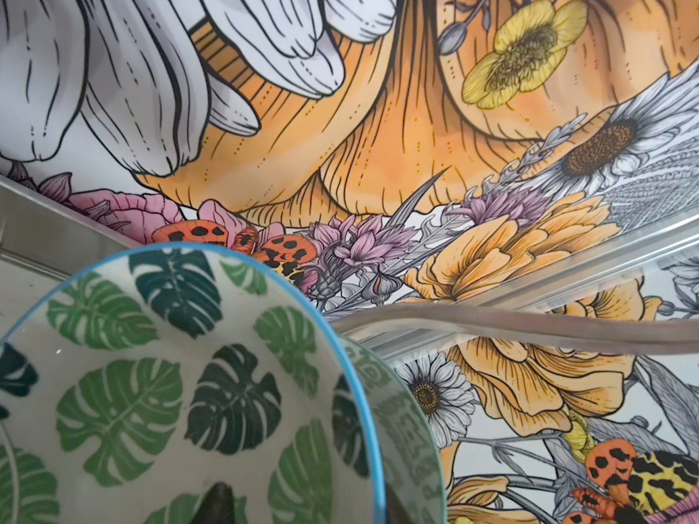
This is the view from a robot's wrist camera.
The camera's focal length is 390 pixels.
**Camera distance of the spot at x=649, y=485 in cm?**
43.4 centimetres

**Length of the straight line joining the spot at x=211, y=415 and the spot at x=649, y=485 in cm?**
49.9 centimetres

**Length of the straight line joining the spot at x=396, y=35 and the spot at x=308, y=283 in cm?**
23.7 centimetres

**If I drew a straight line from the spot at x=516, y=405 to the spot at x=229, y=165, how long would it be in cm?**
44.8 centimetres

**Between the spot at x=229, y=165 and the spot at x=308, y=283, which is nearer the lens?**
the spot at x=229, y=165

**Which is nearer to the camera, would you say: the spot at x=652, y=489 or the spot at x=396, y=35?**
the spot at x=396, y=35

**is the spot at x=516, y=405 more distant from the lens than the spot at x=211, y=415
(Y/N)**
Y

